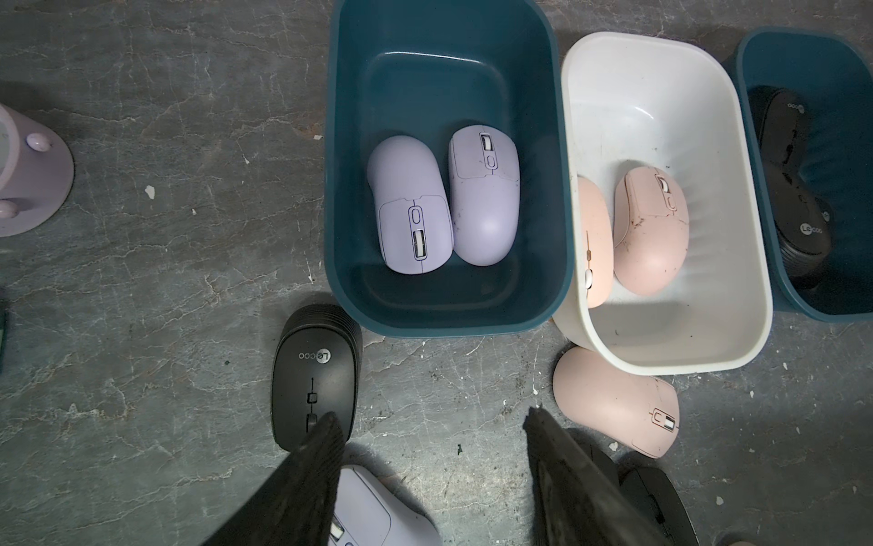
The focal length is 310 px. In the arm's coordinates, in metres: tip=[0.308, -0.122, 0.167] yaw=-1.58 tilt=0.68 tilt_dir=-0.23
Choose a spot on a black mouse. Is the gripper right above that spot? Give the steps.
Black mouse: pixel (316, 365)
Going straight down, the gripper lands at: (402, 367)
Offset right in the image ≈ -0.061 m
Offset up in the image ≈ 0.006 m
Image right, in the arm's axes = (cos(yaw), sin(yaw)) = (cos(-1.58), sin(-1.58)) = (-0.009, -1.000)
Image up, in the arm's axes = (-sin(yaw), cos(yaw)) = (1.000, -0.009)
Move = offset right × image right + offset up × image up = -0.061 × (-0.009, -1.000) + 0.006 × (1.000, -0.009) = (0.007, 0.061) m
Target = tip + move = (0.308, -0.122) + (0.007, 0.061) = (0.315, -0.061) m
Length of the move = √(0.007² + 0.061²) = 0.061 m
Lined up (within 0.02 m)? 0.061 ≥ 0.02, so no
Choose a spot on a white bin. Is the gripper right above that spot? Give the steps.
White bin: pixel (650, 95)
Going straight down, the gripper lands at: (402, 367)
Offset right in the image ≈ 0.230 m
Offset up in the image ≈ 0.230 m
Image right, in the arm's axes = (cos(yaw), sin(yaw)) = (cos(-1.58), sin(-1.58)) = (-0.009, -1.000)
Image up, in the arm's axes = (-sin(yaw), cos(yaw)) = (1.000, -0.009)
Move = offset right × image right + offset up × image up = 0.230 × (-0.009, -1.000) + 0.230 × (1.000, -0.009) = (0.228, -0.232) m
Target = tip + move = (0.308, -0.122) + (0.228, -0.232) = (0.536, -0.354) m
Length of the move = √(0.228² + (-0.232)²) = 0.325 m
Lined up (within 0.02 m)? 0.325 ≥ 0.02, so no
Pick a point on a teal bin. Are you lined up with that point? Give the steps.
Teal bin: pixel (438, 67)
Going straight down, the gripper lands at: (402, 367)
Offset right in the image ≈ 0.028 m
Offset up in the image ≈ 0.248 m
Image right, in the arm's axes = (cos(yaw), sin(yaw)) = (cos(-1.58), sin(-1.58)) = (-0.009, -1.000)
Image up, in the arm's axes = (-sin(yaw), cos(yaw)) = (1.000, -0.009)
Move = offset right × image right + offset up × image up = 0.028 × (-0.009, -1.000) + 0.248 × (1.000, -0.009) = (0.248, -0.030) m
Target = tip + move = (0.308, -0.122) + (0.248, -0.030) = (0.556, -0.152) m
Length of the move = √(0.248² + (-0.030)²) = 0.250 m
Lined up (within 0.02 m)? 0.250 ≥ 0.02, so no
